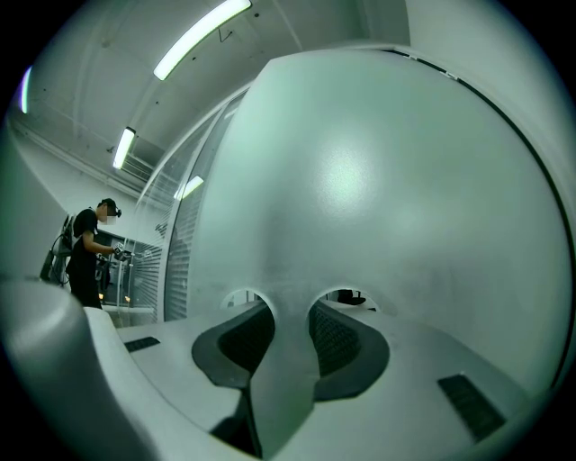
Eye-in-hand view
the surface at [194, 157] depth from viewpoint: 56.6 centimeters.
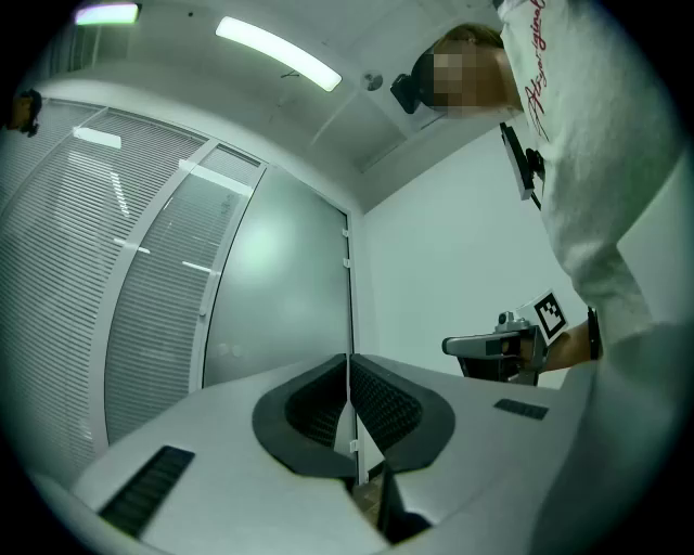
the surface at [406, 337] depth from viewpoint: 100.4 centimeters.
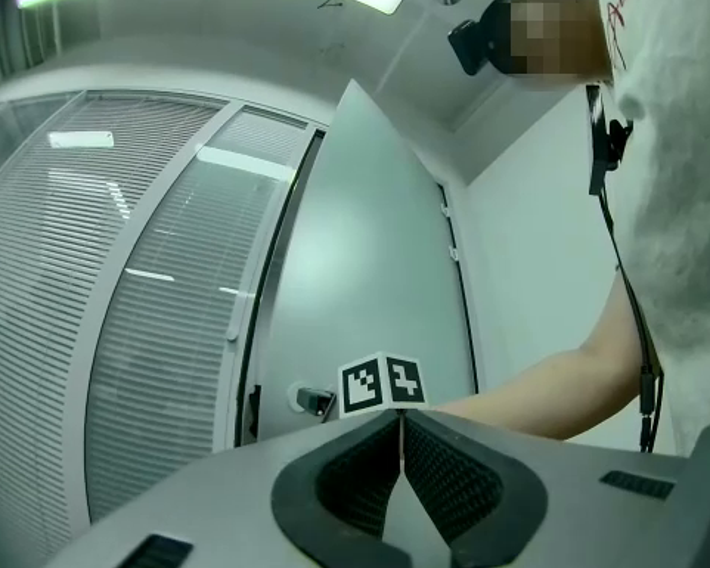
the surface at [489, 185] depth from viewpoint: 122.6 centimeters.
